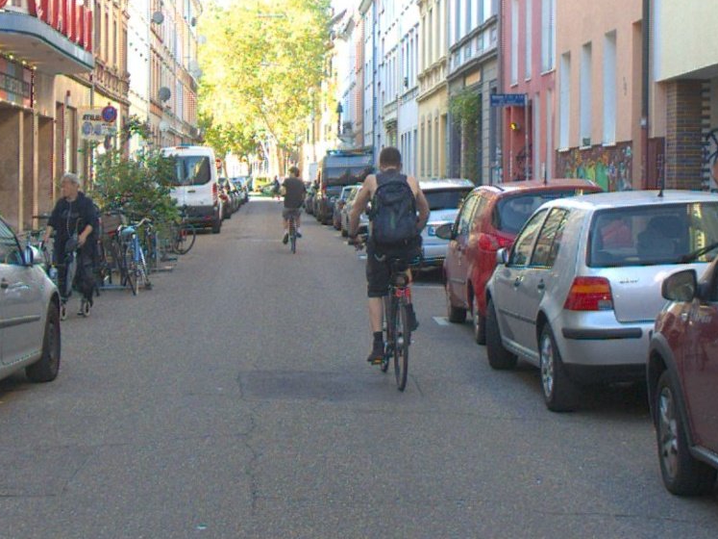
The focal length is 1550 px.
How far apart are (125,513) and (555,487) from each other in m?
2.23

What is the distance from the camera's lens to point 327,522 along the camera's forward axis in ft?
23.6

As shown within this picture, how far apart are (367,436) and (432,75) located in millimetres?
48060

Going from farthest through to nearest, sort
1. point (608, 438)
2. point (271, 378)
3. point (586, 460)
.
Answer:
point (271, 378) > point (608, 438) > point (586, 460)

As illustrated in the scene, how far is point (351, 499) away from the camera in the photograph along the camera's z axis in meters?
7.70

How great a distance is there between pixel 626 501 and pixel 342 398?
12.3 feet

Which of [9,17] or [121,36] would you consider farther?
[121,36]

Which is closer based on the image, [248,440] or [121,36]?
[248,440]

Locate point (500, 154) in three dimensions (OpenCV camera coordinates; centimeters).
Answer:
(357, -277, 3933)

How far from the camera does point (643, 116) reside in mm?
24692

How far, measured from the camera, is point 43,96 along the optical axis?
3949 centimetres

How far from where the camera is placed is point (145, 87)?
242 ft

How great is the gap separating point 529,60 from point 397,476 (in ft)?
92.8

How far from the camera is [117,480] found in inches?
321

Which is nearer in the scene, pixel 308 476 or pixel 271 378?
pixel 308 476

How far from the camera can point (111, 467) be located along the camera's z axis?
8.67 m

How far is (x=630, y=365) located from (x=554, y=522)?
332cm

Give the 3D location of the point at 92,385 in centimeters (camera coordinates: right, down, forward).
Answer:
(-205, 85, 1192)

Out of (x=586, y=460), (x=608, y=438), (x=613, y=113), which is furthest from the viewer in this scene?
(x=613, y=113)

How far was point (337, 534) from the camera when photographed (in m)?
6.76

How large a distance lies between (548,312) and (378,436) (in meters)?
1.95

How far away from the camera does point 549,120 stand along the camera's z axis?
109 ft

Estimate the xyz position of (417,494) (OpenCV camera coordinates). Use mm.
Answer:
(294, 1076, 7923)
